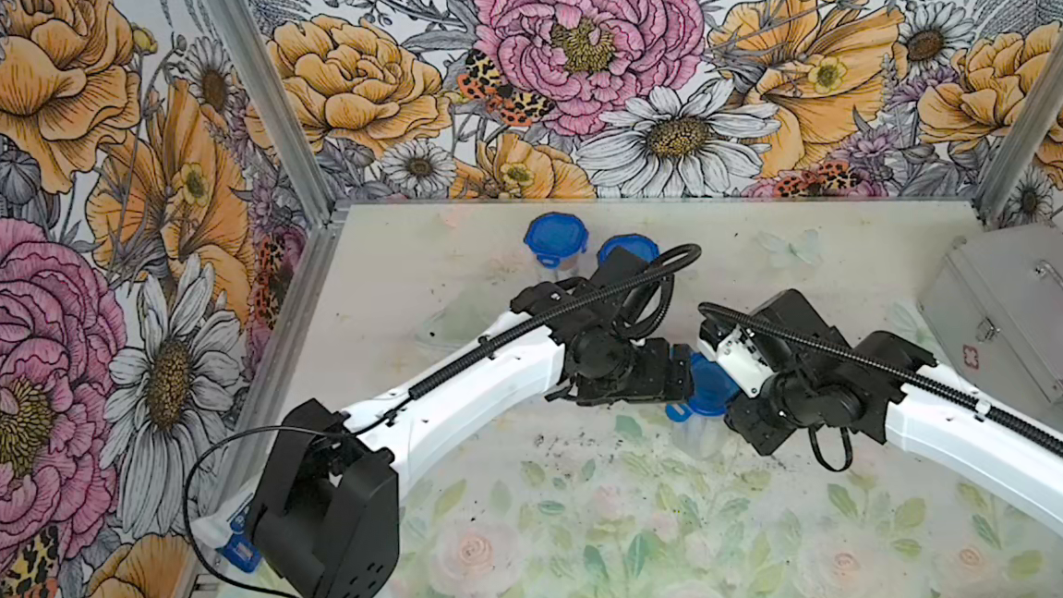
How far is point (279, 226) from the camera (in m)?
1.142
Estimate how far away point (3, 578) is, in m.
0.635
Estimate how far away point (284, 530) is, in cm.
47.3
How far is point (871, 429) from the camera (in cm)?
57.2
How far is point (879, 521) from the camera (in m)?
0.884
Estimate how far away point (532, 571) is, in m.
0.844
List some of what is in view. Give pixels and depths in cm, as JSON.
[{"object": "blue lid on cup", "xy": [553, 236], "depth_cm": 100.9}, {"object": "silver metal case", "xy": [1024, 299], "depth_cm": 91.4}]
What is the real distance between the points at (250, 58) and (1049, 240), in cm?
116.2
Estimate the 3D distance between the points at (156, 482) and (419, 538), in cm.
31.9
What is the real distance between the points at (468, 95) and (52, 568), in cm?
77.0
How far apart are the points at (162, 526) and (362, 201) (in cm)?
60.9
